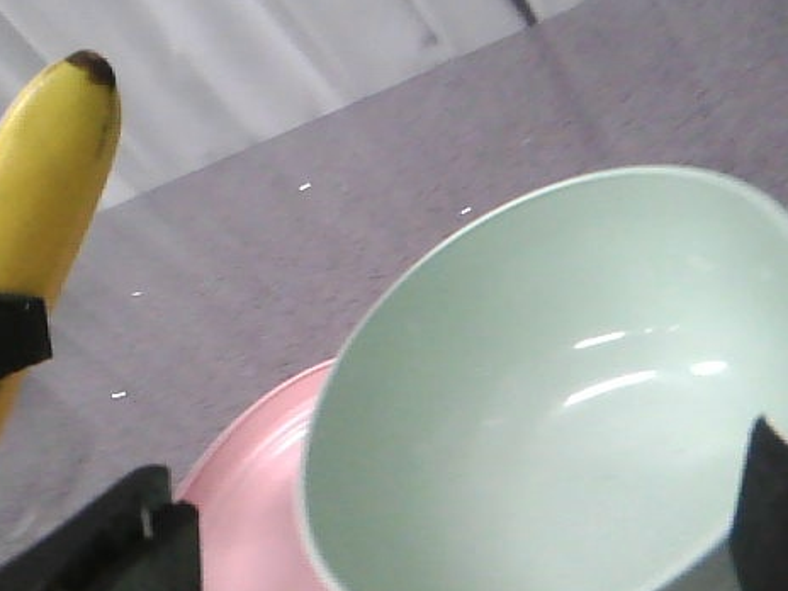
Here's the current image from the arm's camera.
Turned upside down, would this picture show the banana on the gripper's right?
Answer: yes
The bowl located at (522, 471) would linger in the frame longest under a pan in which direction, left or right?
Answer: right
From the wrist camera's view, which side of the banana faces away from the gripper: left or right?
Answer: left
